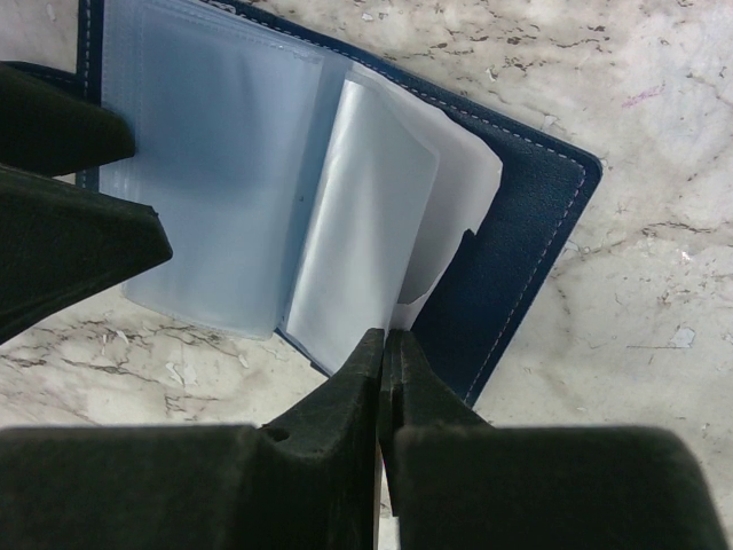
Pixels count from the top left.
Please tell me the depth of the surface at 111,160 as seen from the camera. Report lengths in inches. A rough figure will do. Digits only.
6

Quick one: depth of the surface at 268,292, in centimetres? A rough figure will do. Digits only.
18

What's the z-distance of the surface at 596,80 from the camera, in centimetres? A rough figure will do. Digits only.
13

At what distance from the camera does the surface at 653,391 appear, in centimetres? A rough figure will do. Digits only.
16

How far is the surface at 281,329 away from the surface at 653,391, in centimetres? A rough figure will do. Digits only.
13

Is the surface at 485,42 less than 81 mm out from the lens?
no

